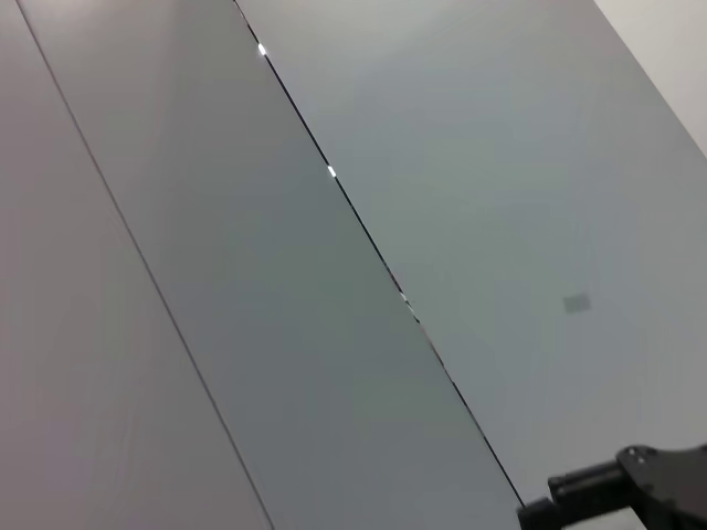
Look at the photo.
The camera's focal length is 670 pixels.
how about the spot at pixel (83, 396), is it farther than 30 cm from the camera
yes

how about the spot at pixel (367, 55), is it farther than 60 cm from the camera
yes

how about the spot at pixel (101, 470), is it farther than 30 cm from the camera
yes

how about the spot at pixel (587, 372), is it farther than 40 cm from the camera
yes

how about the spot at pixel (313, 493), is it farther than 100 cm from the camera
no

how about the spot at pixel (48, 298), is it farther than 89 cm from the camera
no

What's the camera's distance to the spot at pixel (62, 490)? Give it in centimetres.
45.4

Tell me the distance between the spot at pixel (313, 493) and the spot at pixel (587, 372). Give it in centimetres.
39.1

